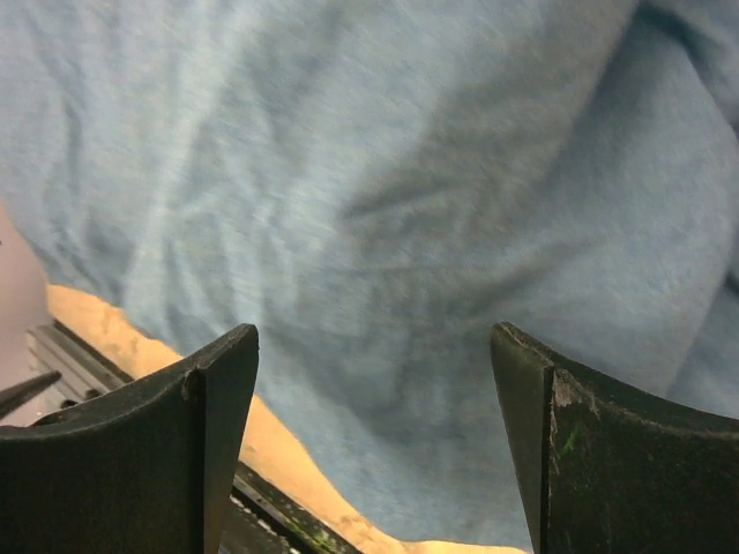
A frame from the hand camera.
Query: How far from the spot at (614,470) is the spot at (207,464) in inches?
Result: 3.4 in
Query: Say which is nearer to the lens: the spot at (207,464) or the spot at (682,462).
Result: The spot at (682,462)
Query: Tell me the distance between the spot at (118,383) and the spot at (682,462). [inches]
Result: 22.1 in
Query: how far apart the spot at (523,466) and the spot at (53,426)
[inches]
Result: 4.1 in
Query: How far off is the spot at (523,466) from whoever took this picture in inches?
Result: 4.6 in
